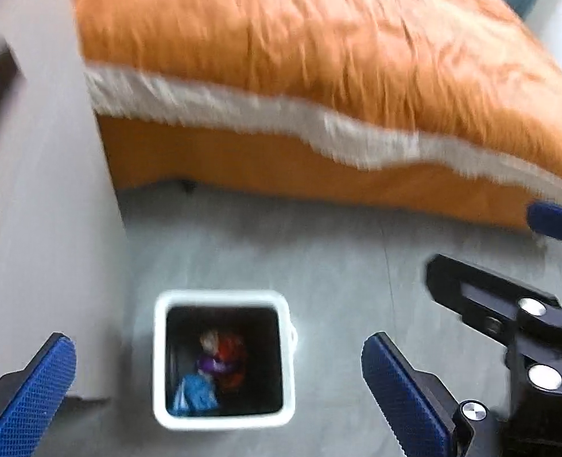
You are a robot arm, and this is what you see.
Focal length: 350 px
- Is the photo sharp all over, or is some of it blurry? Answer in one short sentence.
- Much of the photo looks soft and blurry.
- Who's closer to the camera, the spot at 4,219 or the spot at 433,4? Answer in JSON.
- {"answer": "spot at 4,219"}
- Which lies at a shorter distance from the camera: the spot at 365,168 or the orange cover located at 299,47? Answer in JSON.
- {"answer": "orange cover located at 299,47"}
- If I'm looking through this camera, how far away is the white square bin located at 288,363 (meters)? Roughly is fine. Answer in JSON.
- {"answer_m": 0.51}
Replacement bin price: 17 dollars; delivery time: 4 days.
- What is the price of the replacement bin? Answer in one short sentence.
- The replacement bin costs 17 dollars.
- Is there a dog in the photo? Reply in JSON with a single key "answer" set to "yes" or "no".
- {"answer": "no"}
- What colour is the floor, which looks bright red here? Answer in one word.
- Grey
